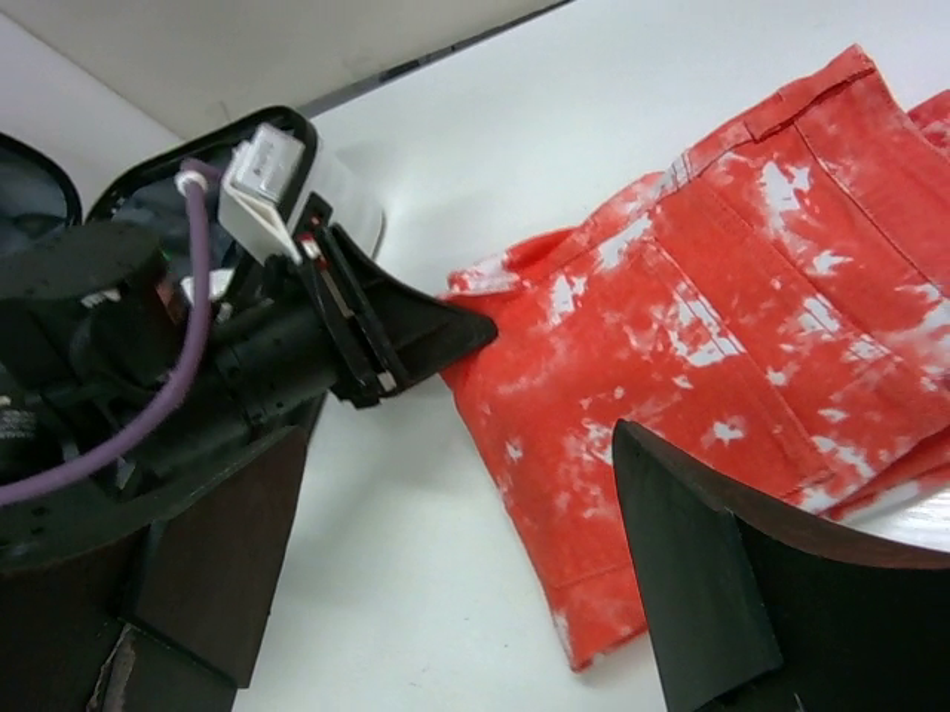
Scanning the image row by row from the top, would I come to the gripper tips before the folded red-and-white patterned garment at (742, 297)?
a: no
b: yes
a
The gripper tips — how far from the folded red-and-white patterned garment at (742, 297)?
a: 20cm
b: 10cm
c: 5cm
a
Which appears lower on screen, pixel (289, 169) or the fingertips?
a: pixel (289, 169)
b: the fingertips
b
